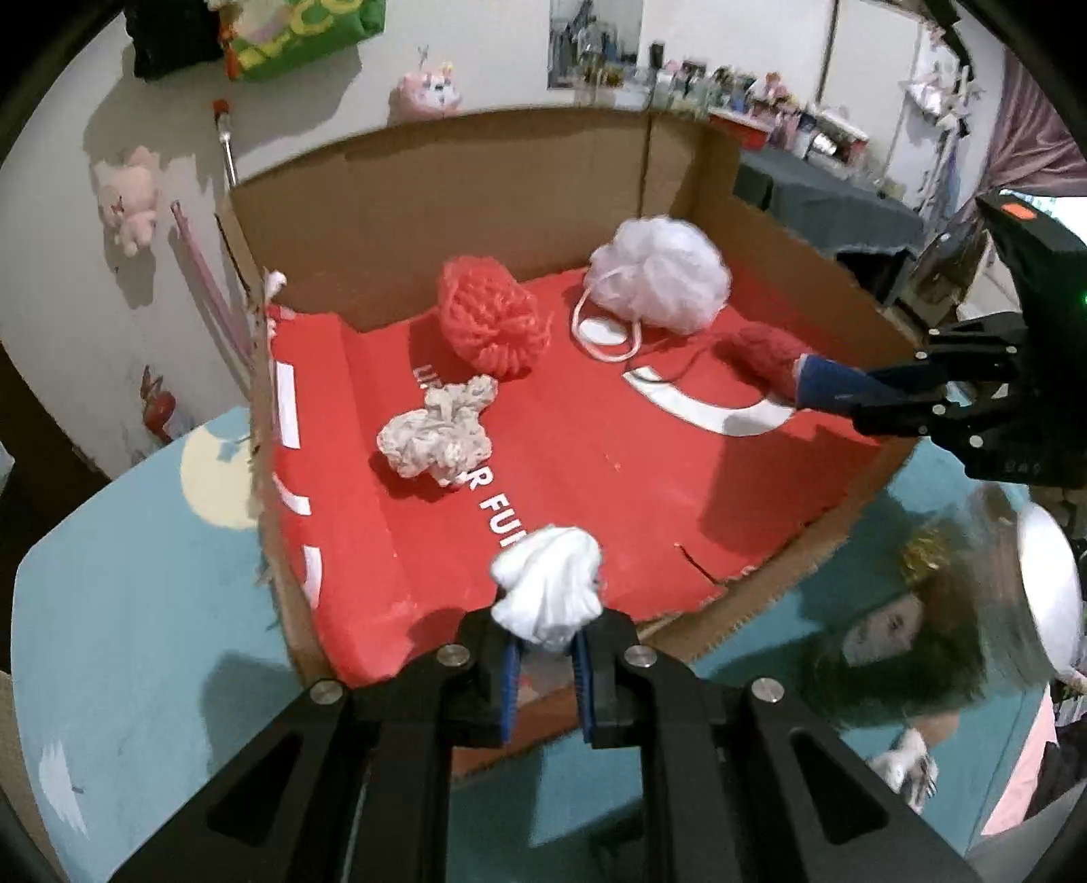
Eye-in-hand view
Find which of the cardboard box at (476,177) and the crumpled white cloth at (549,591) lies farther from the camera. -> the cardboard box
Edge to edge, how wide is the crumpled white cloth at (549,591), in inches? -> around 0.9 inches
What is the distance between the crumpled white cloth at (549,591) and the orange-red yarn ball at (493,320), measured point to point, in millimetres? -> around 157 millimetres
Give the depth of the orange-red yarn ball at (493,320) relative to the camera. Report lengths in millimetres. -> around 204 millimetres
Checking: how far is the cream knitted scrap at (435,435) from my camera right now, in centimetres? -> around 16.7 centimetres
